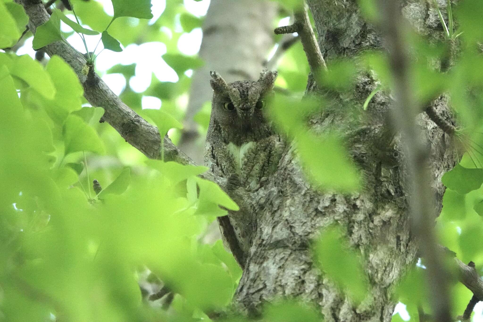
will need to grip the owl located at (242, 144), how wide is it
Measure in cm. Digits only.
9.2
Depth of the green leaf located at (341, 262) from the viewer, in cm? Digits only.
40.7
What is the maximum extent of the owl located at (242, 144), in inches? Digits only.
8.4
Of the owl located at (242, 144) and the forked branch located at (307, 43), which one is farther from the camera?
owl
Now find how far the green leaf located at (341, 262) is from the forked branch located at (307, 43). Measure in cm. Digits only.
24.1
